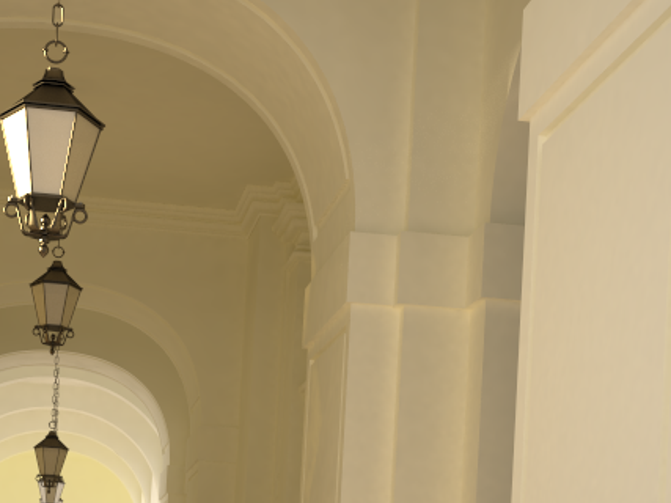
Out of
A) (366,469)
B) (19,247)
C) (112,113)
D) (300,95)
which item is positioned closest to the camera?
(366,469)

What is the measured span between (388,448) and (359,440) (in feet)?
0.62

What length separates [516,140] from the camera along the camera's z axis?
27.3 feet

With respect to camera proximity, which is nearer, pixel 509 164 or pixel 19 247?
pixel 509 164

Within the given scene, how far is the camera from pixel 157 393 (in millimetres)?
21082

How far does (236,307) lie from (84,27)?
7480mm

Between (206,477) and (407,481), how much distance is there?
865cm

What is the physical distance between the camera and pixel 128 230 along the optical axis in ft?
55.8

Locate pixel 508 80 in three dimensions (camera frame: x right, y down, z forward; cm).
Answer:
(96, -92, 829)

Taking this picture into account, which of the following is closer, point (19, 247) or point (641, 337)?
point (641, 337)

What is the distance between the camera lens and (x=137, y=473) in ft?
110

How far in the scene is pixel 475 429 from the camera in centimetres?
804

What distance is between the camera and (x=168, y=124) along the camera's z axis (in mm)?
14443

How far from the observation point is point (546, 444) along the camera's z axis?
4.83 meters

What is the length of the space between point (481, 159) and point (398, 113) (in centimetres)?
59

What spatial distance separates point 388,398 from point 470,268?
892 mm

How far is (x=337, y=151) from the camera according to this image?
8.95 m

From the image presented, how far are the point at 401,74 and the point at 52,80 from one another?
108 inches

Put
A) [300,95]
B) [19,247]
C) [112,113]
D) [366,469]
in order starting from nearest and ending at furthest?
[366,469], [300,95], [112,113], [19,247]

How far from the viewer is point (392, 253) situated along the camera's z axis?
851 cm

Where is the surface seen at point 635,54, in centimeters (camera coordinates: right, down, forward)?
(92, -58, 463)

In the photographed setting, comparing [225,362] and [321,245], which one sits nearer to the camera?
[321,245]

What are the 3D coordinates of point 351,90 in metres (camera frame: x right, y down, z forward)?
(0.08, -0.93, 8.75)
